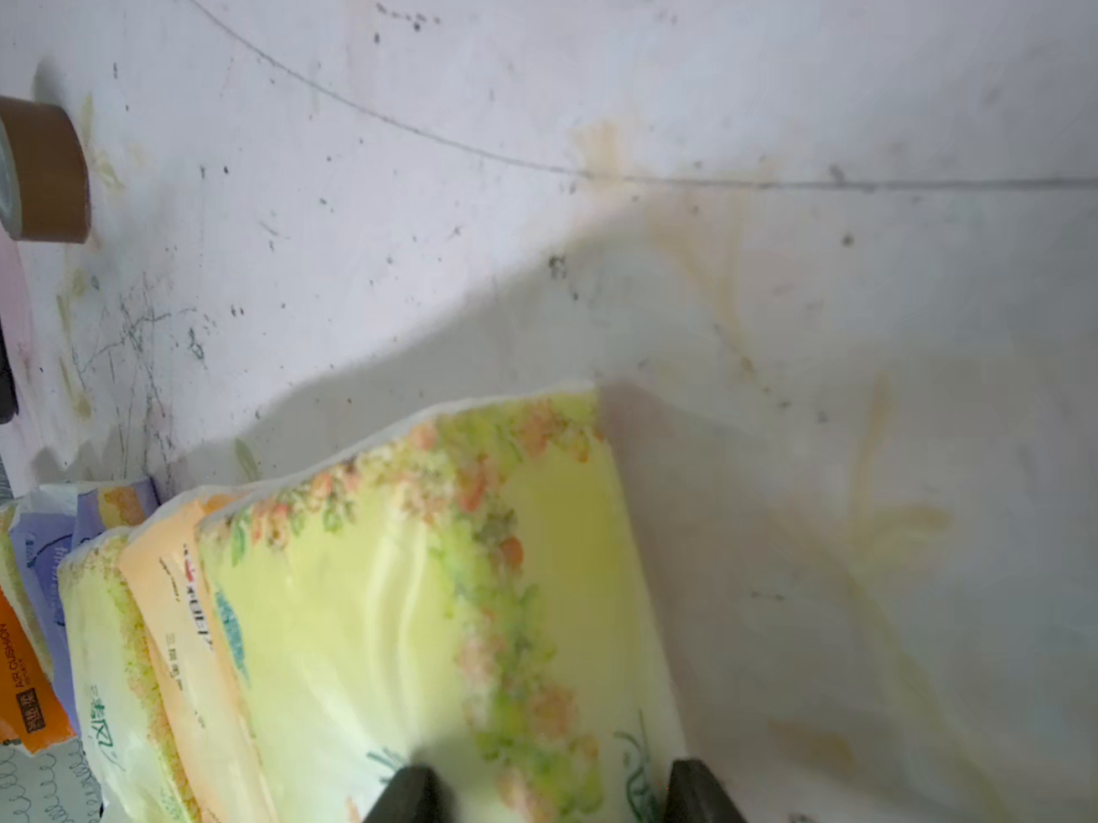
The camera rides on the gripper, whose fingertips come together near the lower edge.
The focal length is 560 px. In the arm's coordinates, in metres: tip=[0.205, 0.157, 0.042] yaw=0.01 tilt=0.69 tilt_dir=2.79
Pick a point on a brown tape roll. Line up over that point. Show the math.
Brown tape roll: at (35, 164)
Spot straight below the gripper: (548, 794)
Error right in the picture ≈ -0.286 m
Error up in the picture ≈ 0.134 m
Picture right, in the arm's axes = (cos(yaw), sin(yaw)) = (cos(0.01), sin(0.01)) = (1.000, 0.010)
Picture up, in the arm's axes = (-sin(yaw), cos(yaw)) = (-0.010, 1.000)
Move = error right × picture right + error up × picture up = -0.286 × (1.000, 0.010) + 0.134 × (-0.010, 1.000) = (-0.287, 0.131) m
Target = tip + move = (0.205, 0.157) + (-0.287, 0.131) = (-0.082, 0.288) m
Length of the move = √((-0.287)² + 0.131²) = 0.315 m
Already lined up (within 0.02 m)? 0.315 ≥ 0.02, so no
